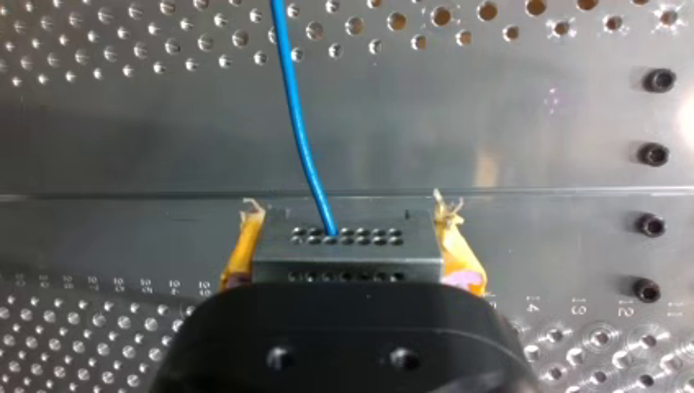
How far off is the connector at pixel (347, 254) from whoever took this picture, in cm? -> Around 11.2 centimetres.
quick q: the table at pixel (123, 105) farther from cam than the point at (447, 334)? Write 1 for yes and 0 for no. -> 1
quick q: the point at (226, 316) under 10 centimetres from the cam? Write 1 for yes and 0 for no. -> 1
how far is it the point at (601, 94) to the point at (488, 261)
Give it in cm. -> Roughly 9.0 centimetres.
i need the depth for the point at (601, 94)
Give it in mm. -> I'd say 211 millimetres.
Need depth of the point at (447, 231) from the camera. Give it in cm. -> About 12.8 centimetres from the camera.
